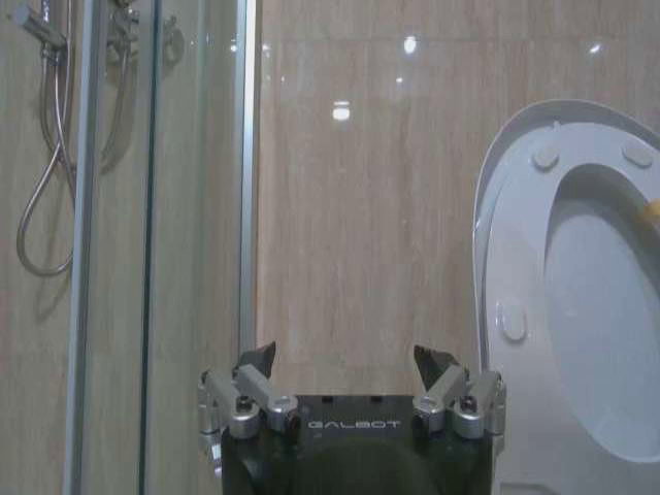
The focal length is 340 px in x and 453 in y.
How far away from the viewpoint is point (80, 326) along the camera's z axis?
1.107 feet

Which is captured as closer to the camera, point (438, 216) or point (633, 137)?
point (633, 137)

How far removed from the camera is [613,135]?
0.48m

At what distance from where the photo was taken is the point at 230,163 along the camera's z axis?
0.76 meters

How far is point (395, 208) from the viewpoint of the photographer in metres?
0.78

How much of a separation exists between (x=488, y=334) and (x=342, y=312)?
1.240 feet

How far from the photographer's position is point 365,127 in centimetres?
81.4

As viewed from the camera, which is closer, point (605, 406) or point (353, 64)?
point (605, 406)

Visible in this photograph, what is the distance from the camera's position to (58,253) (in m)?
0.77

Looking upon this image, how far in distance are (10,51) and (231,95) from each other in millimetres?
567

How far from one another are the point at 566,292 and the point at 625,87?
573 millimetres

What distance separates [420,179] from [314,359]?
40.1 centimetres

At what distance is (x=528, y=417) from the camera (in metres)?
0.43

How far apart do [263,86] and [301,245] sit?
322 mm

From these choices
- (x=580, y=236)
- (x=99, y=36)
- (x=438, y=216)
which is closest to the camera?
(x=99, y=36)

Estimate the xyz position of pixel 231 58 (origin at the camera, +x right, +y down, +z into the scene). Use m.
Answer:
(-0.226, -0.326, 0.729)

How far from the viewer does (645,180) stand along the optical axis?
46.6cm

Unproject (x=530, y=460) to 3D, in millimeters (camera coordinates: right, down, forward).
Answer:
(257, 200, 432)

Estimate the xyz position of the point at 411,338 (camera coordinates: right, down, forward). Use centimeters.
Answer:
(17.5, 14.0, 74.9)

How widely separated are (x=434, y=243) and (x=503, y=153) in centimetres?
26.8

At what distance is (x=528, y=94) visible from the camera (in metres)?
0.79

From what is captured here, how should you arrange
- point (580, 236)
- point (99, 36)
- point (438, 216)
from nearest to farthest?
point (99, 36) → point (580, 236) → point (438, 216)

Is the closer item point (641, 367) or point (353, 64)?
point (641, 367)
